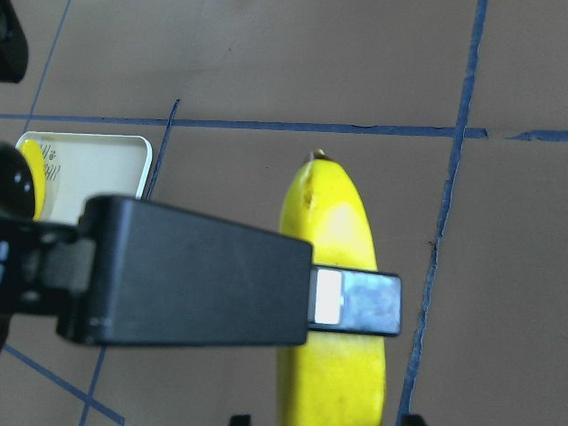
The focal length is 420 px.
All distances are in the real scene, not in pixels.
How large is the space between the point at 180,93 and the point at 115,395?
42.3 cm

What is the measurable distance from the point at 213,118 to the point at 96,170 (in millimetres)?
237

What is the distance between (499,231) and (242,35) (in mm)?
418

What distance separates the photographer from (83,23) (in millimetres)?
805

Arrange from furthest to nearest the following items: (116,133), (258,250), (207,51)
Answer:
(116,133), (207,51), (258,250)

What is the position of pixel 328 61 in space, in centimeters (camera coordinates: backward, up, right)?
(-49.4, 18.0, 5.3)

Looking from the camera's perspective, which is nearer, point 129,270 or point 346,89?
point 129,270

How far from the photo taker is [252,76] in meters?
0.55

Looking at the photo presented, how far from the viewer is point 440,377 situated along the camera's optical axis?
358 millimetres

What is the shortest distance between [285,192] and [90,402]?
386 mm

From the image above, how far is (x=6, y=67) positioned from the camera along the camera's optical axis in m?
0.17

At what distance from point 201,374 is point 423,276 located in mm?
275

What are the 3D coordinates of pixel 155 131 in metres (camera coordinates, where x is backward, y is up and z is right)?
(-0.623, 0.121, -0.192)

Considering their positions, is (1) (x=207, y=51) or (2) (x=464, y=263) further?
(1) (x=207, y=51)

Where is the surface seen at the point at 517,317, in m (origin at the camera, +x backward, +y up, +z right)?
(-0.340, -0.085, 0.191)

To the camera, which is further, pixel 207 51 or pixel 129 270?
pixel 207 51

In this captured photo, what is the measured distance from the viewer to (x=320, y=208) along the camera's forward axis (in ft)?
0.48

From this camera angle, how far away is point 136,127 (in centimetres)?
64.9

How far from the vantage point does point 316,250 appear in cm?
14.3

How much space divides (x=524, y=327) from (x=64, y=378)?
0.58 metres

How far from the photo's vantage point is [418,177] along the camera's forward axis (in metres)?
0.41

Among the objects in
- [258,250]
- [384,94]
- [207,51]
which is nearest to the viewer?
[258,250]

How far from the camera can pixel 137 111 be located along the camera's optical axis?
0.66 meters
